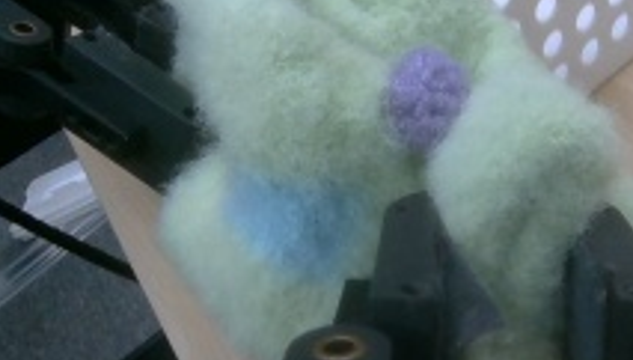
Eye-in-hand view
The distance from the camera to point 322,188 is 9.5 centimeters.
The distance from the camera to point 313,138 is 9.3 centimeters.
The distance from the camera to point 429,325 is 6.6 centimeters.
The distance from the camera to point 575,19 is 20.0 centimeters.
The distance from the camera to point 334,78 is 9.4 centimeters.
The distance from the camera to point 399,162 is 9.4 centimeters.
